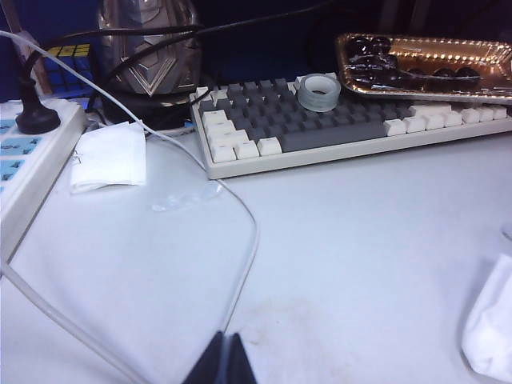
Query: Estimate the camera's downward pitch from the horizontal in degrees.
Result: 38
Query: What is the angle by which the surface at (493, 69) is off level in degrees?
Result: 7
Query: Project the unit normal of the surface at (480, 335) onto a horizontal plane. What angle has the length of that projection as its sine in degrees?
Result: 1
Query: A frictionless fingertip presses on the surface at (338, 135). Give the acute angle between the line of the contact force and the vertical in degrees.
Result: 45
